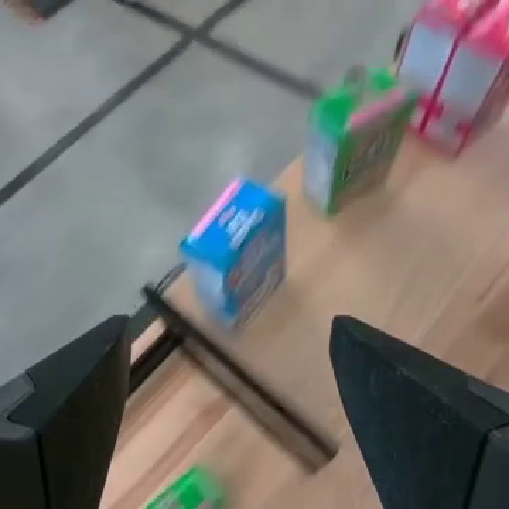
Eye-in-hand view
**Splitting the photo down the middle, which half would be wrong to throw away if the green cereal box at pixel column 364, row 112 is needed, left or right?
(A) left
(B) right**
(B) right

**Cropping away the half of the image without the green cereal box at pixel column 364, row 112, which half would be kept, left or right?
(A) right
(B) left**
(A) right

